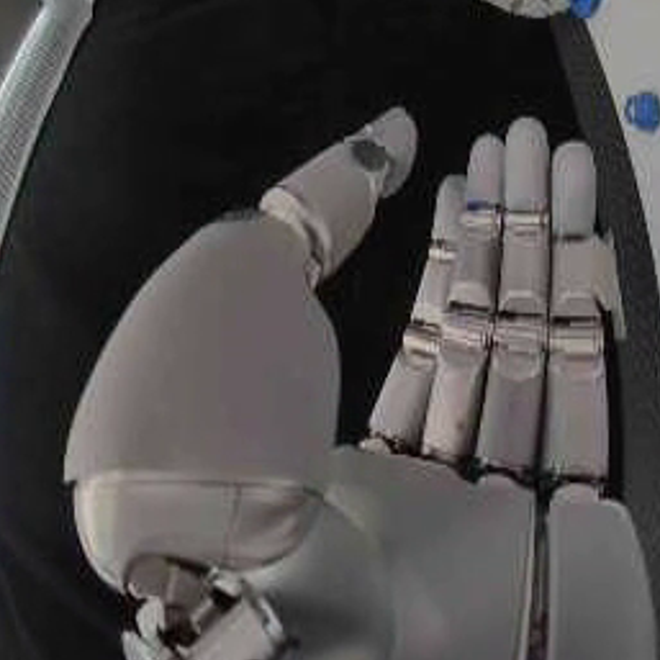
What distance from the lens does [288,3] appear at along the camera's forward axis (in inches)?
31.83

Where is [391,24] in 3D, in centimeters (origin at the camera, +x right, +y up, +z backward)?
(14.8, 59.4, -70.4)

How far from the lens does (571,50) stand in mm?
265

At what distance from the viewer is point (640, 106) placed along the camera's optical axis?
14.6cm

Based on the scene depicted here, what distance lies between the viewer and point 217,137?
0.760 meters

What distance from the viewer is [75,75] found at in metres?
0.984

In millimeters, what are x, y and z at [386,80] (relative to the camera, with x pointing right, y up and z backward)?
(122, 434, -673)

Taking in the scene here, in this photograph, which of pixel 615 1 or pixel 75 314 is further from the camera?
pixel 75 314

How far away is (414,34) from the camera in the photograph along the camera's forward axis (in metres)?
0.676

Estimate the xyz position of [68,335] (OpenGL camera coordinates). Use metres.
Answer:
(-0.636, -0.037, -0.723)

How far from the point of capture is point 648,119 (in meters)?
0.142

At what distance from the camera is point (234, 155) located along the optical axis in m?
0.736

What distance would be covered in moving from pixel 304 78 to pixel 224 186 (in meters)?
0.285

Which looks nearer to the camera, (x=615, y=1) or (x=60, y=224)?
(x=615, y=1)

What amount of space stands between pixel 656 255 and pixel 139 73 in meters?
1.258

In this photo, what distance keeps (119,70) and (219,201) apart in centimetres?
69.4

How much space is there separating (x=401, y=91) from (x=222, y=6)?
27.01 inches

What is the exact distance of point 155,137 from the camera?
804 millimetres

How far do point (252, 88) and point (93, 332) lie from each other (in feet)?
2.001

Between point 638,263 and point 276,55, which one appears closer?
point 638,263

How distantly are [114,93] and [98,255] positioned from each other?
1.608 feet
